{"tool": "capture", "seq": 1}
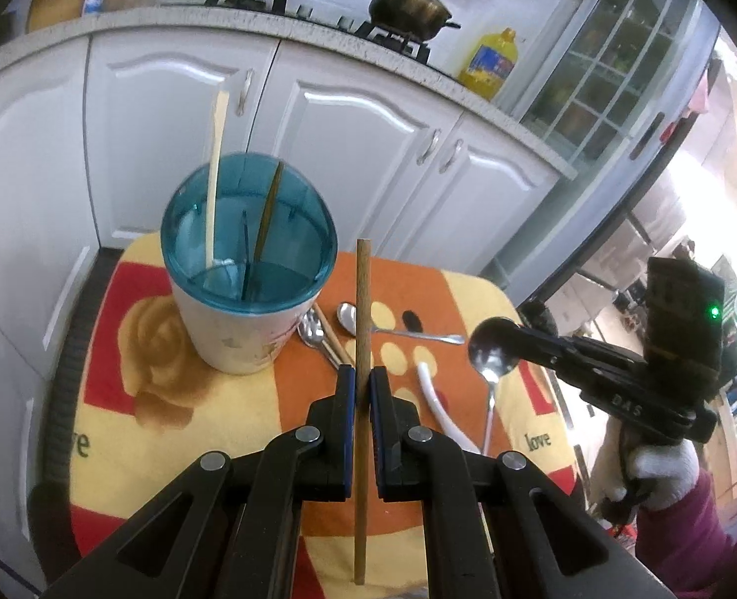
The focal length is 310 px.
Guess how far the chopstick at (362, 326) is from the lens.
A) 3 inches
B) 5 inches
B) 5 inches
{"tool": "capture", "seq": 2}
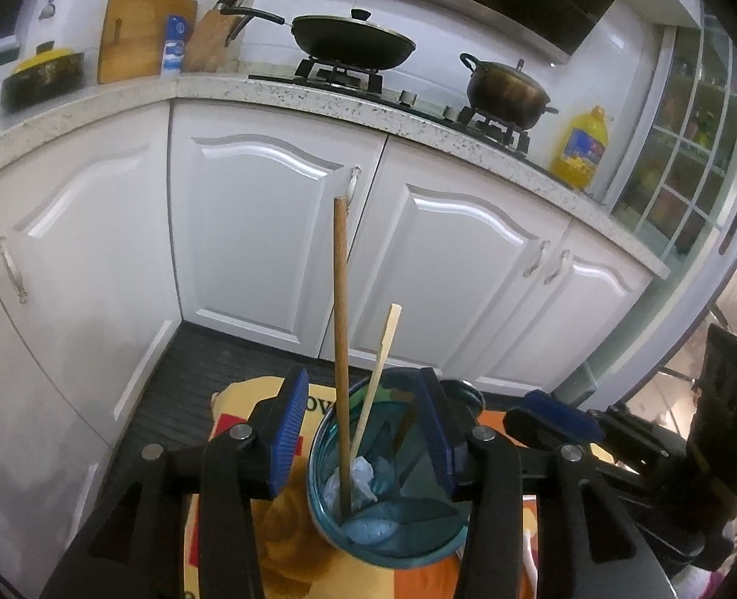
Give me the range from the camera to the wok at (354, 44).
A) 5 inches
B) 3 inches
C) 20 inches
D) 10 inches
C) 20 inches
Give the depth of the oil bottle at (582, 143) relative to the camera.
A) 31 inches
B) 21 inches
A) 31 inches
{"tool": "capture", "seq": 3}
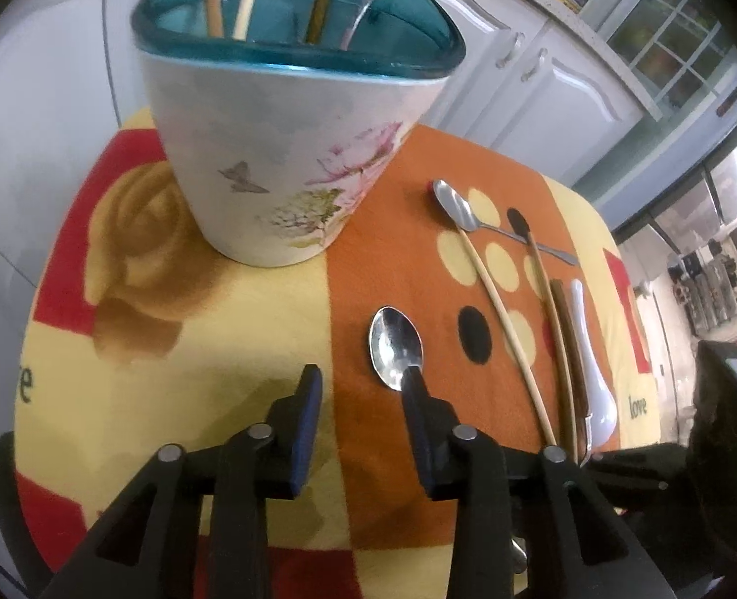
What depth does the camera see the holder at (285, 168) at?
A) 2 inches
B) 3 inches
B) 3 inches
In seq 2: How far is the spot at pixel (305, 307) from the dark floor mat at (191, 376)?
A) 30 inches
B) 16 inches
B) 16 inches
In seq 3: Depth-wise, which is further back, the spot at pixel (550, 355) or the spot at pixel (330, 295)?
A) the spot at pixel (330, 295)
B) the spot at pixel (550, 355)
B) the spot at pixel (550, 355)
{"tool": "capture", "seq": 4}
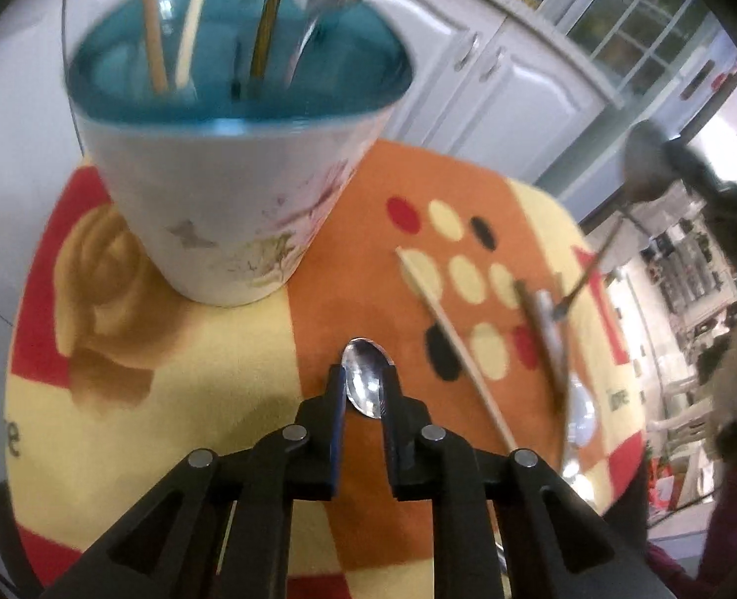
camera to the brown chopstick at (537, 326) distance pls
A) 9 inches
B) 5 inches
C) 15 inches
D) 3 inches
A) 9 inches
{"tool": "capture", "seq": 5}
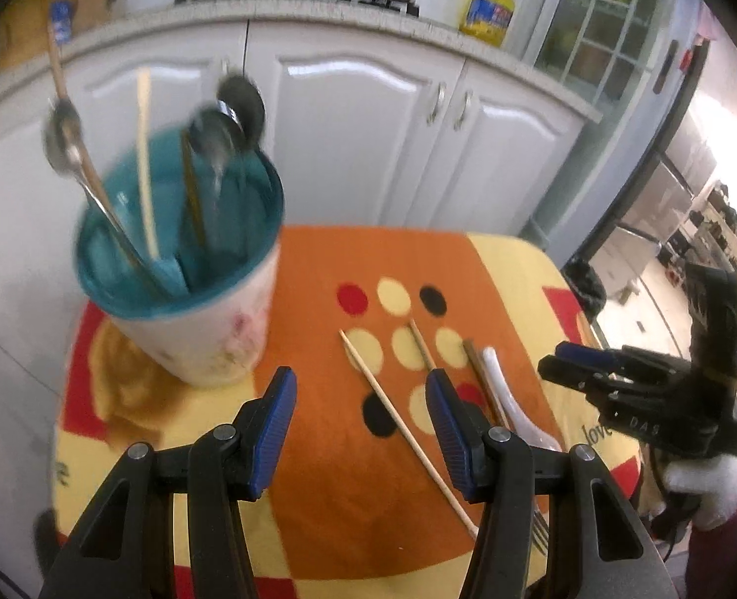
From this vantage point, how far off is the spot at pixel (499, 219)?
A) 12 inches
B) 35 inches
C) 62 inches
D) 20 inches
B) 35 inches
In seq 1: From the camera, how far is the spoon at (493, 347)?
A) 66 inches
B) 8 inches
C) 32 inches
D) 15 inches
B) 8 inches
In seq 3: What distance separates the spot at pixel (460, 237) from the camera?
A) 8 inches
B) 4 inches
A) 8 inches
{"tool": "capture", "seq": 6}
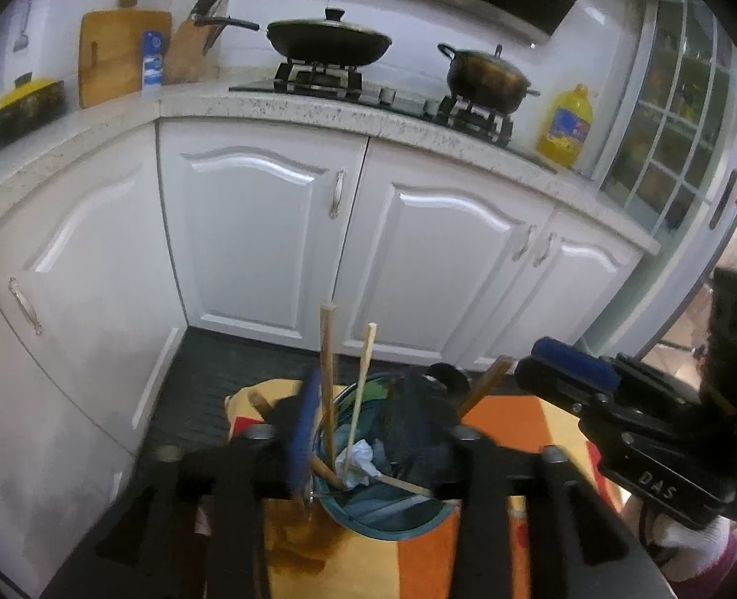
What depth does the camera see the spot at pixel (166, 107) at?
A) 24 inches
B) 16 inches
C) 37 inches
B) 16 inches
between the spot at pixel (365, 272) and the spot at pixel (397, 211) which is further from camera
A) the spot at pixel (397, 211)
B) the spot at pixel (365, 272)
B) the spot at pixel (365, 272)
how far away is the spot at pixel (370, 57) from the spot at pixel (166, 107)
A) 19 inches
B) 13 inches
A) 19 inches
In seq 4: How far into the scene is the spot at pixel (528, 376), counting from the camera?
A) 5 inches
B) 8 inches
B) 8 inches
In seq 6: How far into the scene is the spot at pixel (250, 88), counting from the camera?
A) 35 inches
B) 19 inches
B) 19 inches
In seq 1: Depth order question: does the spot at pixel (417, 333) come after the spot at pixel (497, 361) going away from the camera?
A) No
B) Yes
B) Yes
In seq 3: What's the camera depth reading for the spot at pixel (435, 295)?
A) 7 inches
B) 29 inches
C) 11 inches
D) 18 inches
A) 7 inches
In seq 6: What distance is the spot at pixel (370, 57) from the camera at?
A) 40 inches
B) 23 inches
B) 23 inches
